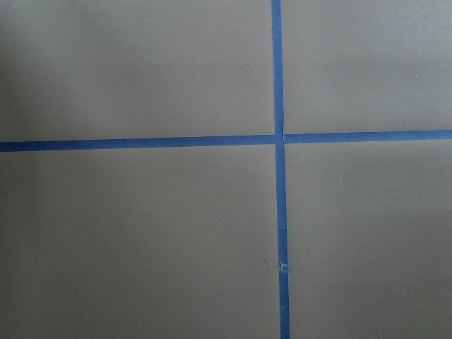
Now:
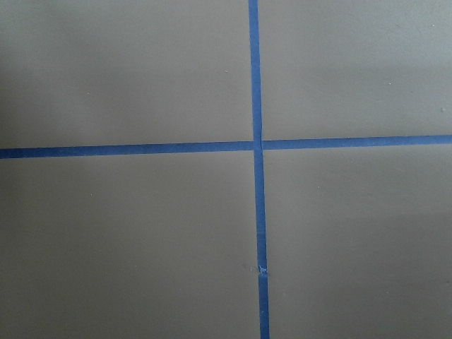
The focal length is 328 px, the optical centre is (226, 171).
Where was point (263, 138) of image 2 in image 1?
[285, 132]
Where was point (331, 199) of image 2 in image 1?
[354, 194]
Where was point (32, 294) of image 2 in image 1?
[53, 287]
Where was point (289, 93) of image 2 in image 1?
[312, 86]
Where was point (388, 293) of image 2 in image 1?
[411, 291]
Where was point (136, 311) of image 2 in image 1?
[156, 305]
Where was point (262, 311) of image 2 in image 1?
[282, 307]
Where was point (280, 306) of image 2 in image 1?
[301, 302]
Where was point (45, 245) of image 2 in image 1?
[65, 238]
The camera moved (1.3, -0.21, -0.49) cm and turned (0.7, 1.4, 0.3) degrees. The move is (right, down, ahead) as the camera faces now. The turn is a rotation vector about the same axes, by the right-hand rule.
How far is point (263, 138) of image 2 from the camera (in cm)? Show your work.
In image 1: (285, 132)
Lens distortion: small
With the camera's turn undone = (285, 132) rotated by (-0.7, -1.4, -0.3) degrees = (276, 136)
Shift in x = 276 − 263 = 13 px
Pixels from centre = 276 − 226 = 50 px
Depth = (focal length × move right − pixels from centre × move ahead) ÷ shift = (328 × 1.3 − 50 × (-0.49)) ÷ 13 = (426.4 − (-24.5)) ÷ 13 = 450.9 ÷ 13 = 34.7 cm
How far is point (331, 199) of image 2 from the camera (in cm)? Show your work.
In image 1: (354, 194)
Lens distortion: small
With the camera's turn undone = (354, 194) rotated by (-0.7, -1.4, -0.3) degrees = (345, 197)
Shift in x = 345 − 331 = 14 px
Pixels from centre = 345 − 226 = 119 px
Depth = (focal length × move right − pixels from centre × move ahead) ÷ shift = (328 × 1.3 − 119 × (-0.49)) ÷ 14 = (426.4 − (-58.31)) ÷ 14 = 484.71 ÷ 14 = 34.6 cm
